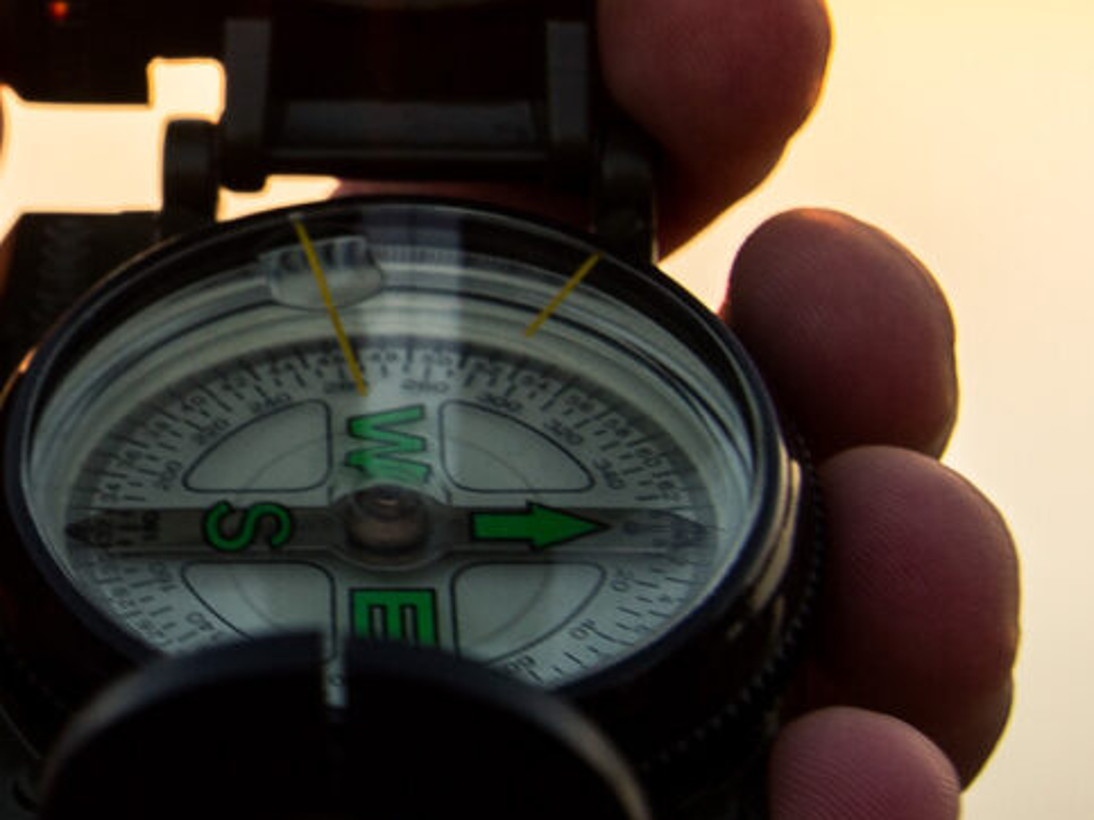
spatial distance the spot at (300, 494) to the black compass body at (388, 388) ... 1.1 cm.
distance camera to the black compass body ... 20.8 cm.
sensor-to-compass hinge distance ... 22.2 cm.
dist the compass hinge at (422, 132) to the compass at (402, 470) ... 2.8 cm.
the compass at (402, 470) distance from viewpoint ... 20.2 cm.
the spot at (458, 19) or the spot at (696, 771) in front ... The spot at (696, 771).
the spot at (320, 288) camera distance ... 21.2 cm.
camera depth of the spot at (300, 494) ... 20.1 cm.
